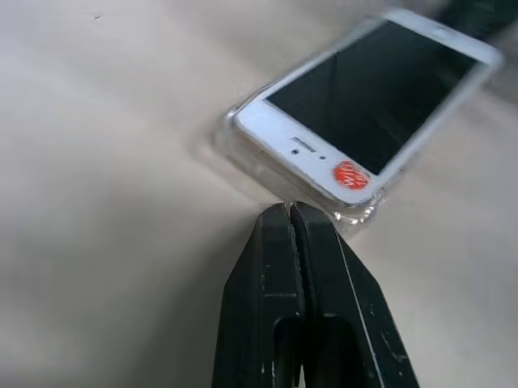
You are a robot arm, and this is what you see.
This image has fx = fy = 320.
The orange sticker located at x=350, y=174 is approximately 1.2 cm in width.
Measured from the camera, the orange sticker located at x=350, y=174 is 10.9 cm away.
